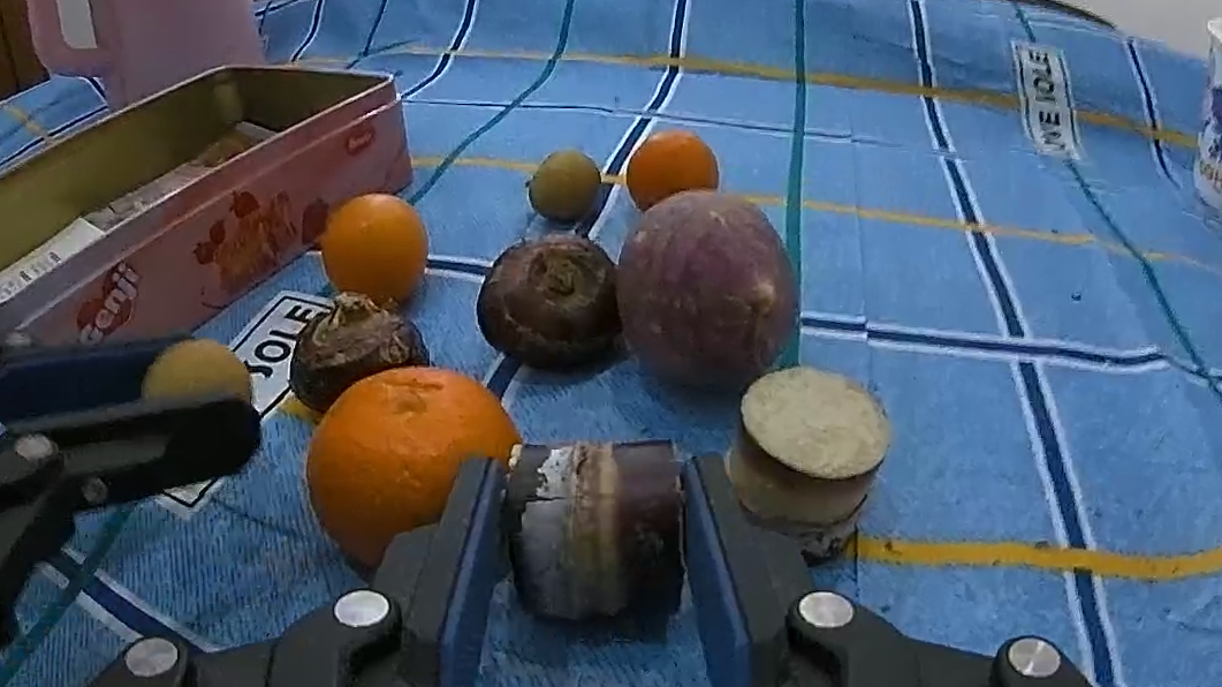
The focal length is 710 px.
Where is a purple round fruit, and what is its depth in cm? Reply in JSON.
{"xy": [707, 301], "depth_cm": 16.3}
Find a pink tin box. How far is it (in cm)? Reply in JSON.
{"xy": [138, 223], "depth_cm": 19.5}
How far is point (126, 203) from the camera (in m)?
0.311
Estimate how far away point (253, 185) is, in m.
0.234
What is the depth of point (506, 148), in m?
0.329
